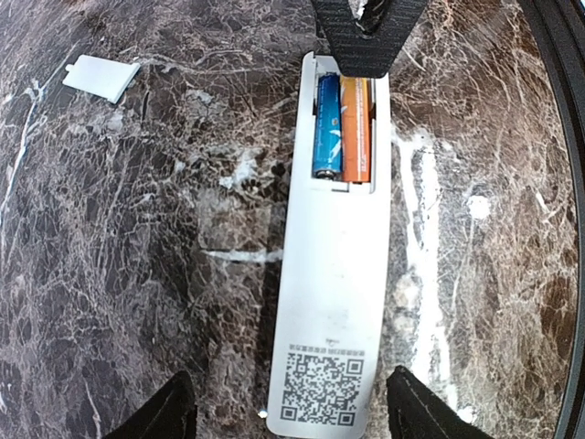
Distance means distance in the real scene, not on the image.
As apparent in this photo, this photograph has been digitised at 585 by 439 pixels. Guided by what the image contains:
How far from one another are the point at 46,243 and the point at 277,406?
14.6 cm

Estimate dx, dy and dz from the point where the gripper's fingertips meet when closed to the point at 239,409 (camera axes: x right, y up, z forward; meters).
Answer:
(-0.021, -0.025, 0.022)

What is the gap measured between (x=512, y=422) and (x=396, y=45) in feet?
0.539

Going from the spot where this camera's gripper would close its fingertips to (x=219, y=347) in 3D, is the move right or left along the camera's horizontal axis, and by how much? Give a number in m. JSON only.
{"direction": "left", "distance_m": 0.029}

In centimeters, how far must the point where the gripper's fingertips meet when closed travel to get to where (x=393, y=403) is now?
3.3

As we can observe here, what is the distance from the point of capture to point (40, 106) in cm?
15.9

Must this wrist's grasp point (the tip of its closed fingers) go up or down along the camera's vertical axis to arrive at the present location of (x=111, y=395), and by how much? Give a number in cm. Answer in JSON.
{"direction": "down", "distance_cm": 3.1}

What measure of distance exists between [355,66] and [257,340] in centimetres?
10.6

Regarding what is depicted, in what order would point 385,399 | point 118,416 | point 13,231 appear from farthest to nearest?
point 13,231 > point 118,416 > point 385,399

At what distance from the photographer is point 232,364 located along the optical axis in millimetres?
118

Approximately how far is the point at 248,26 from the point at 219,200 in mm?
100

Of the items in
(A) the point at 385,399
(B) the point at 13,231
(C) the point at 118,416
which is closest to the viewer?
(A) the point at 385,399

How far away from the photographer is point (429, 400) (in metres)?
0.068

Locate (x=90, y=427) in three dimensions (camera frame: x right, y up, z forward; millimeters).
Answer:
(-102, -108, 117)

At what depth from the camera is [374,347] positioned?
9.4 centimetres

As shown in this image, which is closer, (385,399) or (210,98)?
(385,399)

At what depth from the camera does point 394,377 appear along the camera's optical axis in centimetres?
8.4

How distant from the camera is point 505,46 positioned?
132 mm

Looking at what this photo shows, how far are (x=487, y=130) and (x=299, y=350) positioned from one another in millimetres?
129

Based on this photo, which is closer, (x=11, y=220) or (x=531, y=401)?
(x=531, y=401)

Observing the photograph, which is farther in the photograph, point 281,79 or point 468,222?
point 281,79

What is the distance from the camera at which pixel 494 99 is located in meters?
0.127

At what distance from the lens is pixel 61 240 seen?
0.450ft

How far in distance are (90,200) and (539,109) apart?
243mm

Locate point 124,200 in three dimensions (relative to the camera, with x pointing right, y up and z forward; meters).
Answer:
(-0.076, 0.010, 0.137)

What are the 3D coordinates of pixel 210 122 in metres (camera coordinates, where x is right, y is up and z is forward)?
(-0.035, 0.046, 0.139)

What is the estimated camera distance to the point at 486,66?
0.131 metres
